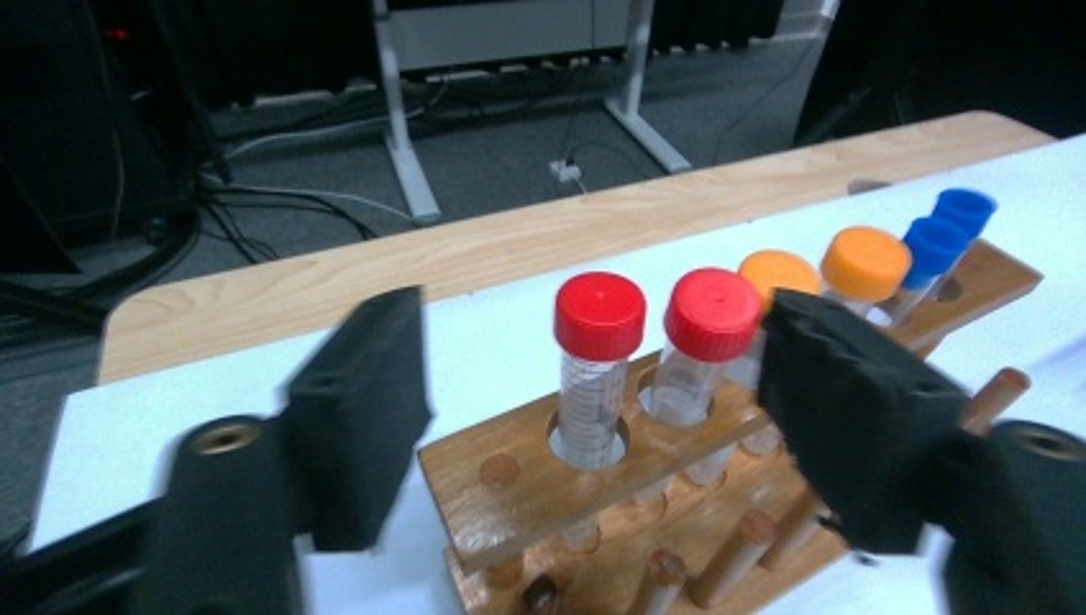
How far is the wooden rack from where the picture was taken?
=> 0.142 meters.
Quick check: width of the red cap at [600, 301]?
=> 0.018 meters.
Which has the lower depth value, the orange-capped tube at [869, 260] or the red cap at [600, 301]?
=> The red cap.
